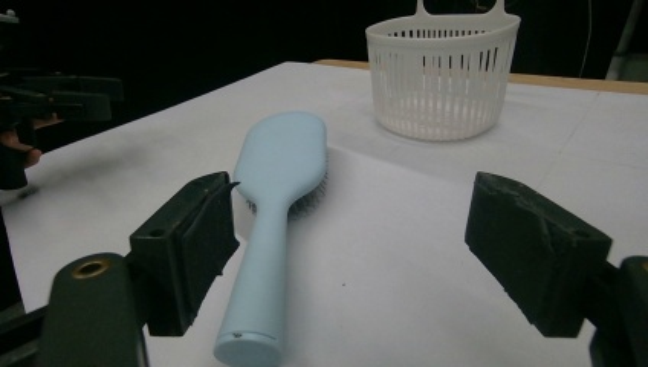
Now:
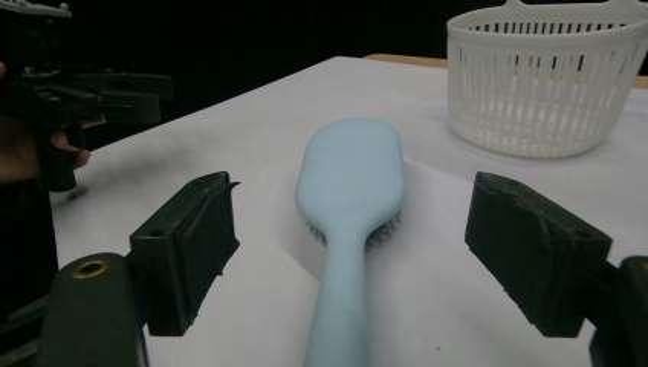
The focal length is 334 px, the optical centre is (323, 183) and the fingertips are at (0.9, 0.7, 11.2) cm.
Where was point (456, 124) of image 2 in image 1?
[381, 117]
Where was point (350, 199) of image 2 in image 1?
[277, 176]
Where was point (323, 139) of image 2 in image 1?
[259, 130]
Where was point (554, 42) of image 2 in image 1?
[448, 43]
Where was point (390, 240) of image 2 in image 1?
[315, 211]
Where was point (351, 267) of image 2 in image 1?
[274, 229]
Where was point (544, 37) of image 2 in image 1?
[442, 40]
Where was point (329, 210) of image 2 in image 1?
[259, 185]
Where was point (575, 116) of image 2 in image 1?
[471, 106]
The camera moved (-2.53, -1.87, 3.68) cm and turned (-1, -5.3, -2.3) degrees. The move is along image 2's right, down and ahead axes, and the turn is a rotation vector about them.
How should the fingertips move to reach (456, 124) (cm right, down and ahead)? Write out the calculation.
In image 1: (381, 117)
Lens distortion: small
With the camera's turn undone = (381, 117) rotated by (1, 5.3, 2.3) degrees = (417, 113)
Shift in x = 417 - 456 = -39 px
Pixels from centre = 417 - 323 = 94 px
Depth = (focal length · move right - pixels from centre · move ahead) / shift = (334 · (-2.53) - 94 · 3.68) / (-39) = (-845.02 - 345.92) / (-39) = -1190.94 / (-39) = 30.5 cm
Right of the camera = (x - centre x) · depth / focal length = (456 - 323) · 30.5 / 334 = 12.1 cm
Down from the camera = (y - centre y) · depth / focal length = (124 - 183) · 30.5 / 334 = -5.4 cm
From the fingertips = (right, down, depth) - fingertips = (12.1, -5.4, 30.5) - (0.9, 0.7, 11.2) = (11.2, -6.1, 19.3) cm
Would closing now pinch that exact spot? no
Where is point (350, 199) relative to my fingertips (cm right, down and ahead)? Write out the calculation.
In image 1: (277, 176)
Lens distortion: small
With the camera's turn undone = (277, 176) rotated by (1, 5.3, 2.3) degrees = (309, 169)
Shift in x = 309 - 350 = -41 px
Pixels from centre = 309 - 323 = -14 px
Depth = (focal length · move right - pixels from centre · move ahead) / shift = (334 · (-2.53) - (-14) · 3.68) / (-41) = (-845.02 - (-51.52)) / (-41) = -793.5 / (-41) = 19.4 cm
Right of the camera = (x - centre x) · depth / focal length = (350 - 323) · 19.4 / 334 = 1.6 cm
Down from the camera = (y - centre y) · depth / focal length = (199 - 183) · 19.4 / 334 = 0.9 cm
From the fingertips = (right, down, depth) - fingertips = (1.6, 0.9, 19.4) - (0.9, 0.7, 11.2) = (0.7, 0.2, 8.2) cm
Would closing now pinch that exact spot? no
